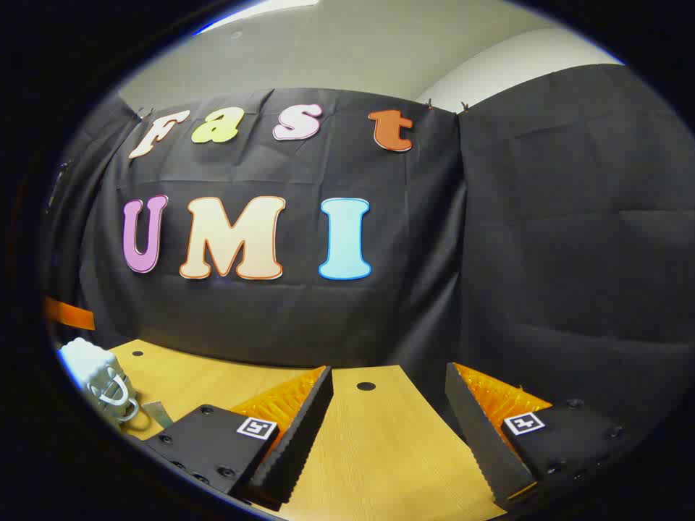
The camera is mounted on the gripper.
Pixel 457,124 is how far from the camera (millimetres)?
998 millimetres
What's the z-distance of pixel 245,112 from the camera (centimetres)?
83.2 centimetres
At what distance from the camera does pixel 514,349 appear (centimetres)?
56.0 centimetres
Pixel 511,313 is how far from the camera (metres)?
0.607 metres
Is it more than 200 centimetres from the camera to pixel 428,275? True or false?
false
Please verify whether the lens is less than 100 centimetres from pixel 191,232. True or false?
true
